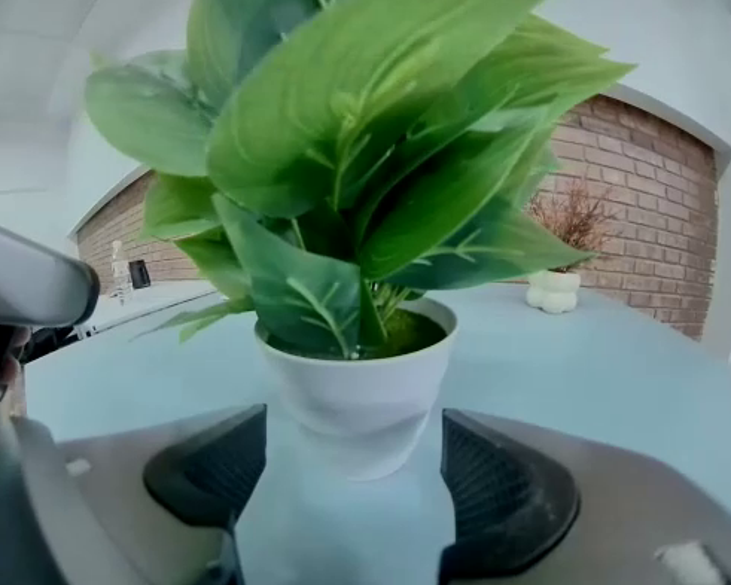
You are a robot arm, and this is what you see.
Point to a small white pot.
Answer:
(356, 395)
